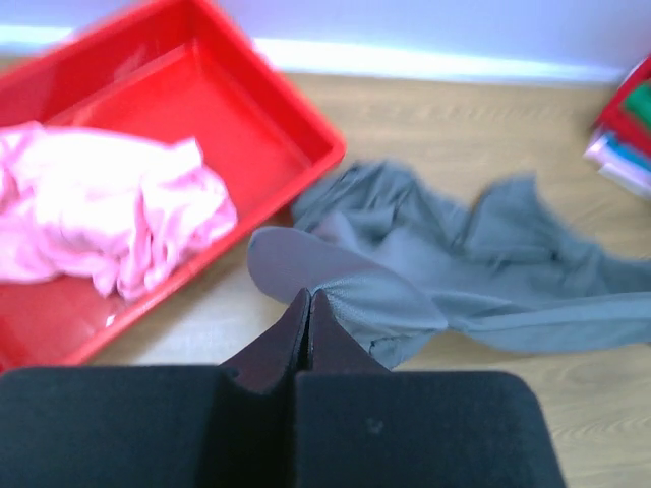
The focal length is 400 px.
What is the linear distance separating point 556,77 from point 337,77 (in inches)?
14.46

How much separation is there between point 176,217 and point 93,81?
22.0 centimetres

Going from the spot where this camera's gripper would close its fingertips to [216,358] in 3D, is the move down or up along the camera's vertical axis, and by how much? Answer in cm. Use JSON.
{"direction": "down", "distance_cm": 10.2}

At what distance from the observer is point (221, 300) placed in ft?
1.496

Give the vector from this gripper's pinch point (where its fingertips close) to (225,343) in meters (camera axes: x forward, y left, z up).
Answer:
(0.295, 0.109, -0.087)

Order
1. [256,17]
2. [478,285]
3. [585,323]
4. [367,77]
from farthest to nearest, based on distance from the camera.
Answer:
[367,77]
[256,17]
[478,285]
[585,323]

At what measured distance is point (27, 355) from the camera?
0.403m

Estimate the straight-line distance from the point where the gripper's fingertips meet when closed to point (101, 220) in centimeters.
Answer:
31.4

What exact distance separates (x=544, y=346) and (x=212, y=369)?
0.463 m

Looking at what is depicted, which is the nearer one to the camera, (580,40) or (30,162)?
(30,162)

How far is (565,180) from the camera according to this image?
0.584 m

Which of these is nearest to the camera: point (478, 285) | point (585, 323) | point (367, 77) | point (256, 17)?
point (585, 323)

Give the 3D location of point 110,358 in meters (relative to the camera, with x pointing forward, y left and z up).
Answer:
(0.420, 0.232, -0.117)

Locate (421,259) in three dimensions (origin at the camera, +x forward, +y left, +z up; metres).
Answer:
(0.482, -0.113, -0.013)

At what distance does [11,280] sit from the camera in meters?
0.413

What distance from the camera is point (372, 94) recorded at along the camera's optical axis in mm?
569

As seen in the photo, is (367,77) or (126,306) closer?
(126,306)

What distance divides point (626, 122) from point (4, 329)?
2.668ft

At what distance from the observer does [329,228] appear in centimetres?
45.4

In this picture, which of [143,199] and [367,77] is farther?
[367,77]

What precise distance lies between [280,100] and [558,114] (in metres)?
0.445

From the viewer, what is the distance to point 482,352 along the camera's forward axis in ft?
1.612

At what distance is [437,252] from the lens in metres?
0.493

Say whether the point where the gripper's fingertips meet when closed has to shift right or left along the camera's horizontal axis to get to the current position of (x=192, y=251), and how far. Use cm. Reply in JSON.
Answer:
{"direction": "left", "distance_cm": 13.2}

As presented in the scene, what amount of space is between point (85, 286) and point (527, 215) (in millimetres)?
542

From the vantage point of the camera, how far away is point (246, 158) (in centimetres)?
50.5

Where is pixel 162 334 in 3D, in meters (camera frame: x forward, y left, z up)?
(0.435, 0.182, -0.095)
